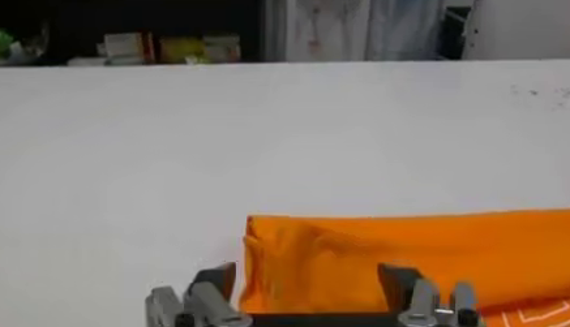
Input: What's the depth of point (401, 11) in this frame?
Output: 189 cm
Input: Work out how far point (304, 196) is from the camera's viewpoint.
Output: 37 cm
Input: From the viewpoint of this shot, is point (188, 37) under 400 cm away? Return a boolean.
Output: true
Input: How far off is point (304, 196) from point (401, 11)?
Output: 174 cm
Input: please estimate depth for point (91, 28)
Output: 171 cm
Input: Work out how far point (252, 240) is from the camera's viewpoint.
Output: 28 cm
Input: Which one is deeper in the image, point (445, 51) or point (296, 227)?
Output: point (445, 51)
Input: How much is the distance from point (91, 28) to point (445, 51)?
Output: 148 cm
